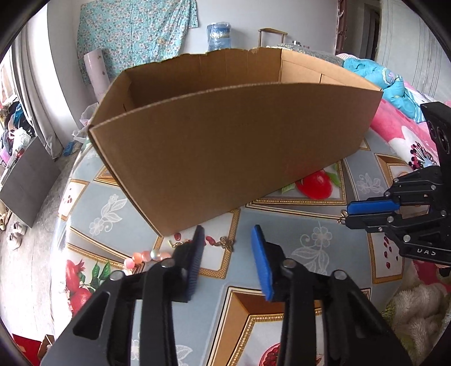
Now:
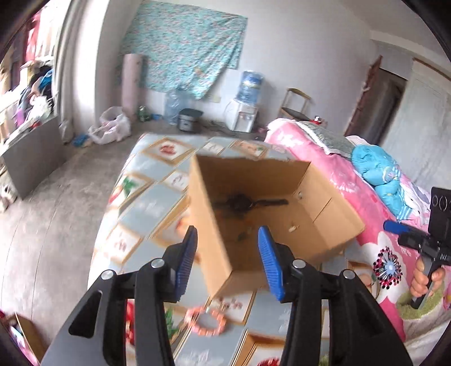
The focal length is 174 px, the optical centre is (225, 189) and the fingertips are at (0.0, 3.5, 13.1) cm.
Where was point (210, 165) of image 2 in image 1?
[147, 76]
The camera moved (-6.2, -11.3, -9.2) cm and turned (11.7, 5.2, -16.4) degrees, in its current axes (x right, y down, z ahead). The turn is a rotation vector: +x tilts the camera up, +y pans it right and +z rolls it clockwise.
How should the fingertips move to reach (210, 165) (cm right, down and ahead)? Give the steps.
In image 1: (147, 76)
Lens distortion: too large to triangulate
Estimated depth ≈ 31.2 cm
Right of the camera = (x - centre x) × depth / focal length = (210 - 225) × 31.2 / 174 = -2.7 cm
Down from the camera = (y - centre y) × depth / focal length = (165 - 189) × 31.2 / 174 = -4.3 cm
From the fingertips = (right, down, depth) - fingertips = (-2.7, -4.3, 31.2) - (0.0, 3.5, 13.1) = (-2.7, -7.8, 18.1) cm
Is that point where the fingertips would close? no
